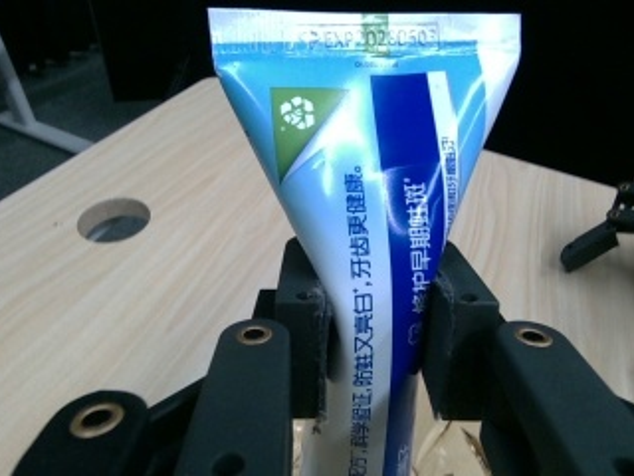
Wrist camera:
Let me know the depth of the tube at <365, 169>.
0.079 m
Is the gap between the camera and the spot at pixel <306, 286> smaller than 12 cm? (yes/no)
Yes
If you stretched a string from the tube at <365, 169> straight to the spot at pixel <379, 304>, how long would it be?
0.026 m
